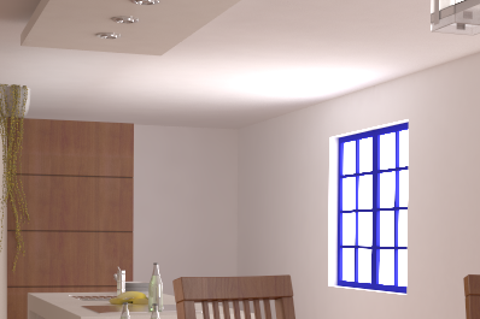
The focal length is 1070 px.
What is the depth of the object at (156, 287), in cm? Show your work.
Edges: (155, 263), (155, 311)
Real span ≈ 23.0 cm
Span in pixels = 311 - 263 = 48 px
Distance = focal length * real span / span in pixels = 1070 * 23.0 / 48 = 512.7 cm
